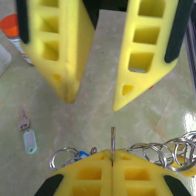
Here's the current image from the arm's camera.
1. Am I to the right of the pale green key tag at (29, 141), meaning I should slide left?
yes
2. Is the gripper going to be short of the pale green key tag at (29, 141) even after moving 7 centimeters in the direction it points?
yes
